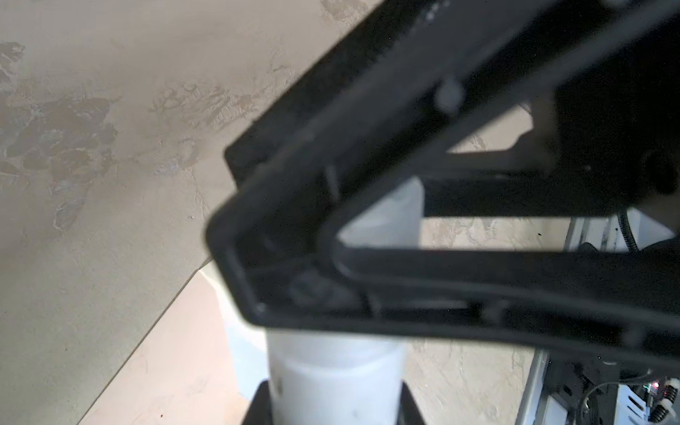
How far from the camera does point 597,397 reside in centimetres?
38.8

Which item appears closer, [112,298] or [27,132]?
[112,298]

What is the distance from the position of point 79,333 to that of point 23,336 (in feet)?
0.099

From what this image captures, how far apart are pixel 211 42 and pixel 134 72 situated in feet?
0.294

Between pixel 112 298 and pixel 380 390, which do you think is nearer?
pixel 380 390

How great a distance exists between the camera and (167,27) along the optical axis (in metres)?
0.391

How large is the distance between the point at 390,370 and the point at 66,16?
43.7 cm

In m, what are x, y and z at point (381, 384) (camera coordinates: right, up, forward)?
(0.007, -0.026, 0.067)

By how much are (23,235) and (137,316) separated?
93mm

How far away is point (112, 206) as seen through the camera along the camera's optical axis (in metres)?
0.298

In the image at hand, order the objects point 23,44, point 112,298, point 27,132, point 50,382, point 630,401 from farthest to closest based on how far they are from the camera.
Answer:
point 630,401
point 23,44
point 27,132
point 112,298
point 50,382

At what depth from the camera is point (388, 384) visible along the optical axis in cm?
6.8

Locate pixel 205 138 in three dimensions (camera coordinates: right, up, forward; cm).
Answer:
(-12.4, 6.5, 35.4)

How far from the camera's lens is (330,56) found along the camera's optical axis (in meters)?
0.065

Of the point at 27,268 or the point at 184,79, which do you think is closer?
the point at 27,268

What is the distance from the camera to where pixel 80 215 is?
0.941ft

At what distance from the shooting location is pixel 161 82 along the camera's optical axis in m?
0.361

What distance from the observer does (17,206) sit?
0.896 ft

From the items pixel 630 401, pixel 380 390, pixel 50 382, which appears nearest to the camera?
pixel 380 390

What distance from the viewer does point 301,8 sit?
0.489 m

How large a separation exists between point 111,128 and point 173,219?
94 mm

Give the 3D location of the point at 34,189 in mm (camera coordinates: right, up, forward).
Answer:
(-223, 16, 282)
